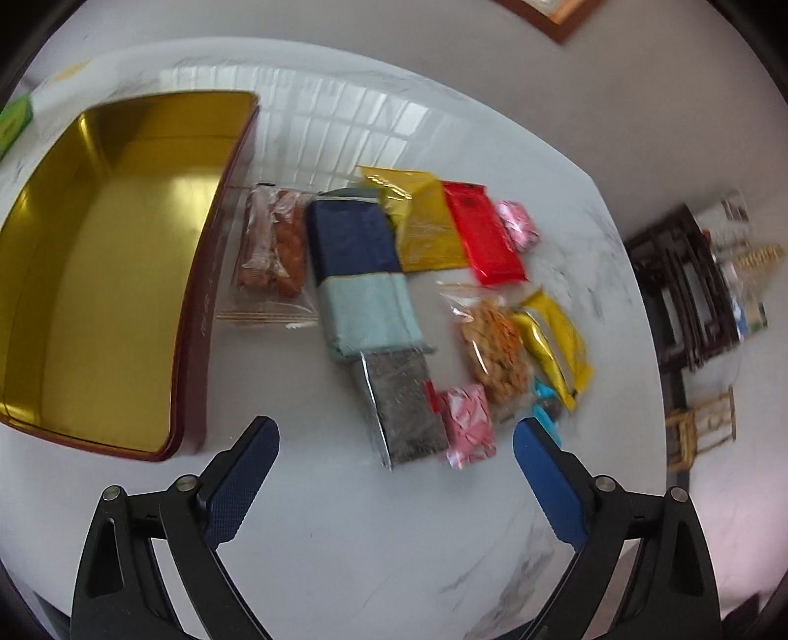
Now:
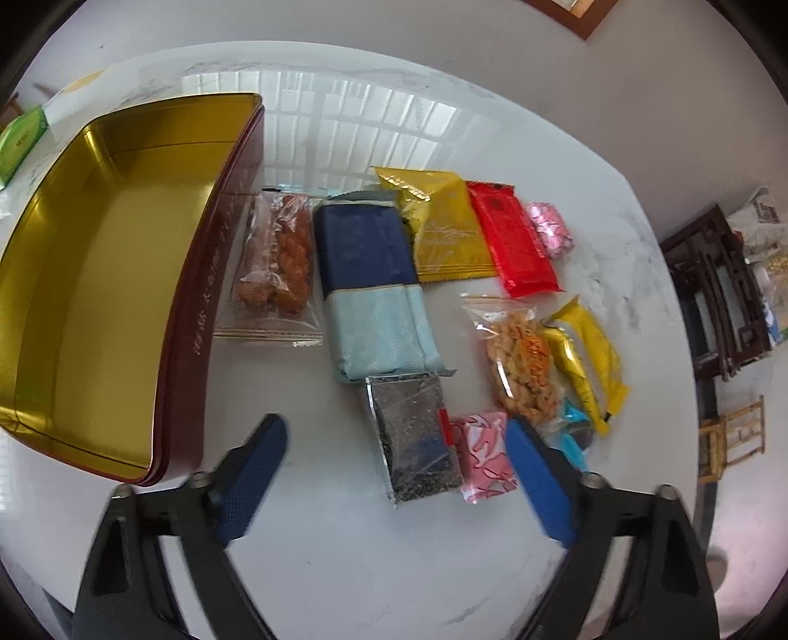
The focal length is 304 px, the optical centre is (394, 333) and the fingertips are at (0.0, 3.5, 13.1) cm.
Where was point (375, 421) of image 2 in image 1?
[369, 392]
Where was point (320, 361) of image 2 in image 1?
[315, 340]
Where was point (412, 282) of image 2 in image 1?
[396, 271]
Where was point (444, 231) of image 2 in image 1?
[423, 226]
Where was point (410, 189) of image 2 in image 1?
[393, 187]
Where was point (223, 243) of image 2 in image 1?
[224, 233]
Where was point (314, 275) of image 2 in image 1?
[307, 263]
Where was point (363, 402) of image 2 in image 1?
[356, 377]
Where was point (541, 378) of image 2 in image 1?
[512, 356]
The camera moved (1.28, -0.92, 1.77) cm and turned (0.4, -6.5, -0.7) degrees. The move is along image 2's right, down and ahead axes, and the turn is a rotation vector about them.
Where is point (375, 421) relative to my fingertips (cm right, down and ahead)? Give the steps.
Same point in image 1: (369, 392)
Lens distortion: small
Corrected for the turn = (369, 392) rotated by (-0.4, 6.5, 0.7) degrees = (403, 394)
Shift in x = 403 - 375 = 28 px
Pixels from centre = 403 - 394 = 9 px
Depth = (focal length × move right - pixels from centre × move ahead) / shift = (304 × 1.28 - 9 × 1.77) / 28 = (389.12 - 15.93) / 28 = 373.19 / 28 = 13.3 cm
Right of the camera ≈ -0.9 cm
Down from the camera ≈ 4.0 cm
Offset = (right, down, depth) - fingertips = (-0.9, 4.0, 13.3) - (0.0, 3.5, 13.1) = (-0.9, 0.5, 0.2) cm
Would the fingertips close on that exact spot? yes
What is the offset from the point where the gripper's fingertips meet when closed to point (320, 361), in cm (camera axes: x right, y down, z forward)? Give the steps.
Same point in image 1: (315, 340)
Lens distortion: small
Corrected for the turn = (315, 340) rotated by (-0.4, 6.5, 0.7) degrees = (351, 341)
Shift in x = 351 - 320 = 31 px
Pixels from centre = 351 - 394 = -43 px
Depth = (focal length × move right - pixels from centre × move ahead) / shift = (304 × 1.28 - (-43) × 1.77) / 31 = (389.12 - (-76.11)) / 31 = 465.23 / 31 = 15.0 cm
Right of the camera = (x - centre x) × depth / focal length = (320 - 394) × 15.0 / 304 = -3.7 cm
Down from the camera = (y - centre y) × depth / focal length = (361 - 333) × 15.0 / 304 = 1.4 cm
Offset = (right, down, depth) - fingertips = (-3.7, 1.4, 15.0) - (0.0, 3.5, 13.1) = (-3.7, -2.1, 1.9) cm
Would the fingertips close on that exact spot? no
